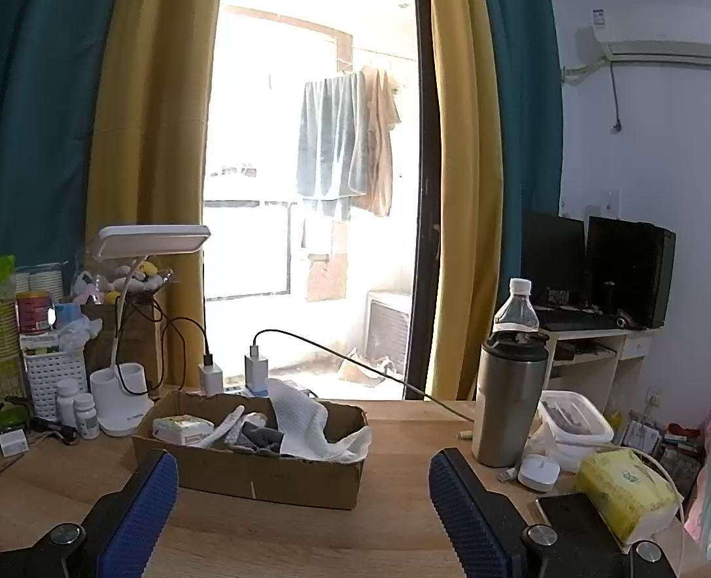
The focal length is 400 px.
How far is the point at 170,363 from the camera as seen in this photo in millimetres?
732

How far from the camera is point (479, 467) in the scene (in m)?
0.472

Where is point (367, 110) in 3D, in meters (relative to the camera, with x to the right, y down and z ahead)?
(0.075, -0.843, 1.768)

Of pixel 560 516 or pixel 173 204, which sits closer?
pixel 560 516

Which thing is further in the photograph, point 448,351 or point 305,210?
point 305,210

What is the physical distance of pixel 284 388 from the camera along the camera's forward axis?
0.497m

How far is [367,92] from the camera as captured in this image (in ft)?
5.775

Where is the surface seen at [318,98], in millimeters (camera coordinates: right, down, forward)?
(-156, -970, 1875)

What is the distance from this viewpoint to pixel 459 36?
1015mm

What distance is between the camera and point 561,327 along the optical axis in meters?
1.289

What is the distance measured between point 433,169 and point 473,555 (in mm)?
1384

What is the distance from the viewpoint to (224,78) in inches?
65.63

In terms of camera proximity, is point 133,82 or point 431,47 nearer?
point 133,82

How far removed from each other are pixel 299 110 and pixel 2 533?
2047 millimetres

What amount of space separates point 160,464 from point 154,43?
82.6 centimetres

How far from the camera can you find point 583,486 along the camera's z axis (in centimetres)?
38.4

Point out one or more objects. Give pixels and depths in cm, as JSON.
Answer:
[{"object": "steel tumbler", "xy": [509, 401], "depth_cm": 44.9}, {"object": "low cardboard box", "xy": [244, 473], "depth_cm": 37.4}, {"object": "white sock", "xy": [222, 430], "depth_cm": 41.9}, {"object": "tissue pack", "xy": [178, 430], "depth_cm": 39.7}, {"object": "white cloth", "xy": [309, 427], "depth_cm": 44.9}]

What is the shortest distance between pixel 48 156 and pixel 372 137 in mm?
1436
